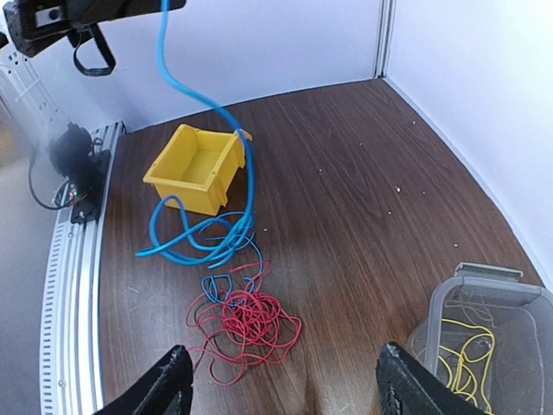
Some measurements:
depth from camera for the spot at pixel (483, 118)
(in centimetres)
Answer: That's 45.3 centimetres.
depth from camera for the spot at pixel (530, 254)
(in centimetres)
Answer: That's 38.2 centimetres.
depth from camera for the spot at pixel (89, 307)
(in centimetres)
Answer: That's 37.5 centimetres.
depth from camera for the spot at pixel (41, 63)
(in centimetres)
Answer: That's 46.8 centimetres.
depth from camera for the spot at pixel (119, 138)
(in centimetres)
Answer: That's 62.6 centimetres.
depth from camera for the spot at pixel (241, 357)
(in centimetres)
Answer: That's 33.4 centimetres.
